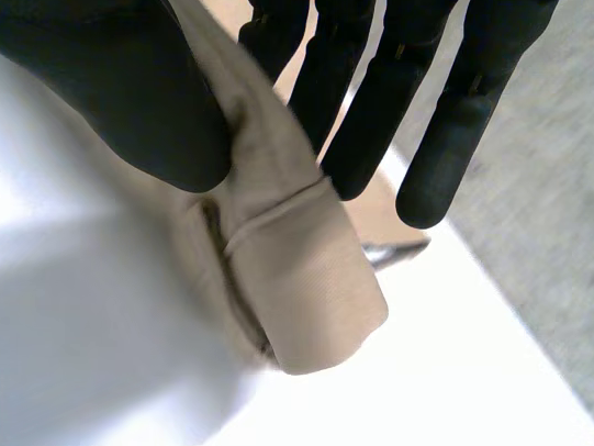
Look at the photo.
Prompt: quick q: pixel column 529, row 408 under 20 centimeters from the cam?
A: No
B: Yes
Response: A

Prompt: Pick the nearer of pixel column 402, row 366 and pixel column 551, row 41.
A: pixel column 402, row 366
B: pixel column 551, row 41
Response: A

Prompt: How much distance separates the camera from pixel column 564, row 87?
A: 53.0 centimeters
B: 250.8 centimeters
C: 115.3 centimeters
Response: A

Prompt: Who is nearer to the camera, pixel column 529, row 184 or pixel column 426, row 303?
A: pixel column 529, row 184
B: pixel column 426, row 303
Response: B

